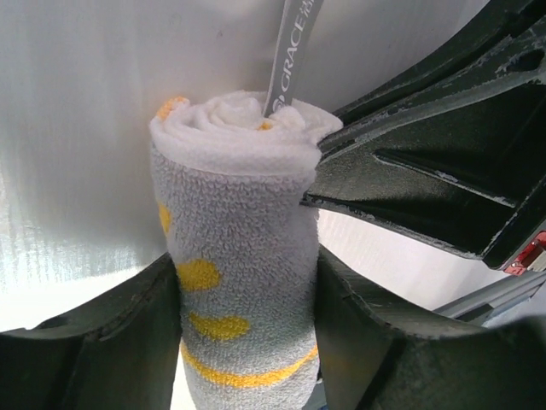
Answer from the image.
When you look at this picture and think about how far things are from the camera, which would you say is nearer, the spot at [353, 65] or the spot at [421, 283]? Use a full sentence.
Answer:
Of the spot at [353, 65] and the spot at [421, 283], the lower depth value goes to the spot at [353, 65].
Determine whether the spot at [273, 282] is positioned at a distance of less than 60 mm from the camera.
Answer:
no
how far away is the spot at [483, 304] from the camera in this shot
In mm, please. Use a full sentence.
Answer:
From where the picture was taken, the spot at [483, 304] is about 471 mm away.
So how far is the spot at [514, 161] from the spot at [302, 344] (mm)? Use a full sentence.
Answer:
The spot at [514, 161] and the spot at [302, 344] sit about 93 mm from each other.
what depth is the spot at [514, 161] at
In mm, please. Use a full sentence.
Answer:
The distance between the lens and the spot at [514, 161] is 127 mm.
